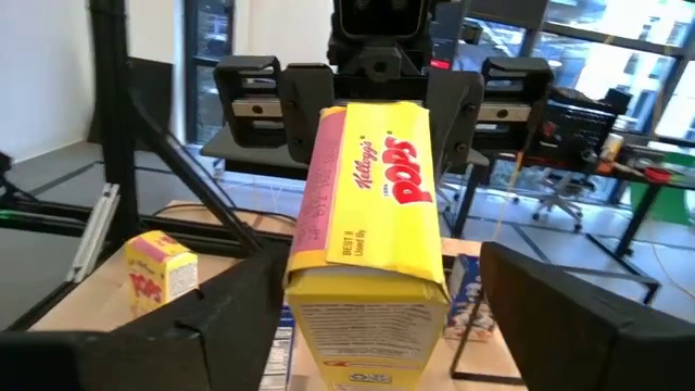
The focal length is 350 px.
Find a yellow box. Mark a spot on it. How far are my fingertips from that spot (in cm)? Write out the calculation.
Where the fingertips would meet: pixel (387, 255), depth: about 10.9 cm
Yellow box: pixel (163, 262), depth: about 37.7 cm
Forward = object depth - fingertip depth = 37.7 - 10.9 = 26.8 cm
Right of the fingertips: about -21.6 cm
Down from the fingertips: about 5.3 cm
Total distance = sqrt(forward^2 + right^2 + down^2) = sqrt(26.8^2 + (-21.6)^2 + 5.3^2) = 34.8 cm
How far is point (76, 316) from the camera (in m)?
0.441
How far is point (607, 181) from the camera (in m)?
3.574
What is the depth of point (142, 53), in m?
3.065
